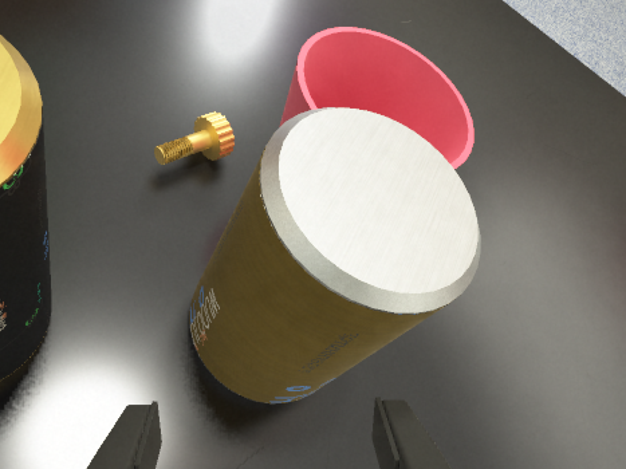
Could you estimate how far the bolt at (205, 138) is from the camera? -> About 26 centimetres from the camera.
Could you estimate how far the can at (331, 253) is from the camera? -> About 14 centimetres from the camera.
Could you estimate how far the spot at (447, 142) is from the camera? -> About 25 centimetres from the camera.
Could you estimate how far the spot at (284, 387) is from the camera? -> About 20 centimetres from the camera.
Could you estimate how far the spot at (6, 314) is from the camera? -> About 14 centimetres from the camera.
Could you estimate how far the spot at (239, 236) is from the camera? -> About 16 centimetres from the camera.
